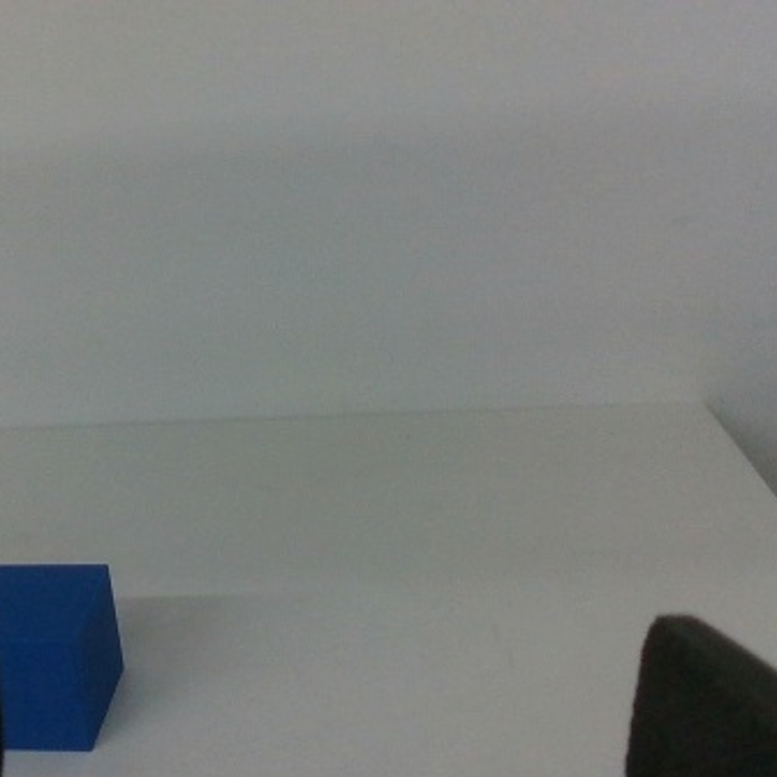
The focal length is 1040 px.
How far is the blue cube from the end effector fingertips (mm)?
Answer: 271 millimetres.
